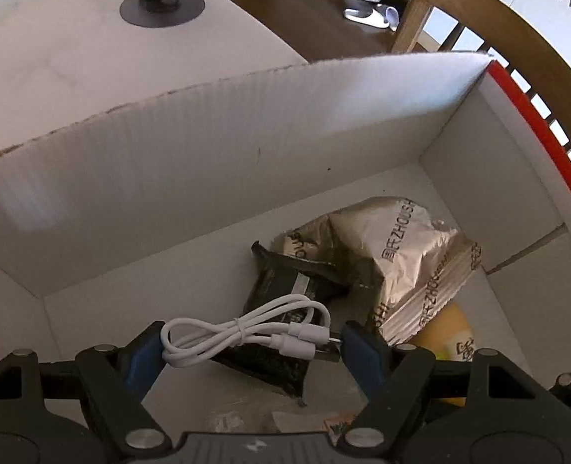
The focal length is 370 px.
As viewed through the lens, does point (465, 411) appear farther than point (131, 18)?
No

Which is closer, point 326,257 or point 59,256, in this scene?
point 59,256

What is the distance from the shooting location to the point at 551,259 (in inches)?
7.26

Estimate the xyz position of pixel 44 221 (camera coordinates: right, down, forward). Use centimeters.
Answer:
(-9.3, -0.5, 12.3)

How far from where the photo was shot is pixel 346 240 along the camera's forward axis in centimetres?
17.8

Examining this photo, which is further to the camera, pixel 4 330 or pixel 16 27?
pixel 16 27

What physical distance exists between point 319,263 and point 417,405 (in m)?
0.117

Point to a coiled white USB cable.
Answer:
(249,331)

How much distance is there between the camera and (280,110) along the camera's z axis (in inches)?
5.71

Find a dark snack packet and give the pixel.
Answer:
(284, 286)

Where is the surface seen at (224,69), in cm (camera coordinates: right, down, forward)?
(-4.7, -13.0, 27.5)

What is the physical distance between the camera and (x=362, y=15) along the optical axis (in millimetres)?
1646

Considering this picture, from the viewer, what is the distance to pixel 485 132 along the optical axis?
0.203 meters

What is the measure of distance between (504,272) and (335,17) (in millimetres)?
1806

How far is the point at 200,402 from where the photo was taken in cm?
17.1

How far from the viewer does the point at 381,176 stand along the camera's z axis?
10.03 inches

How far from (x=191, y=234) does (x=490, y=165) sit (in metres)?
0.187

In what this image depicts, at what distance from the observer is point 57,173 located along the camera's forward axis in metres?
0.108

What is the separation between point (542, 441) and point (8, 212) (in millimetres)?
165

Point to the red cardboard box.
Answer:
(209, 156)
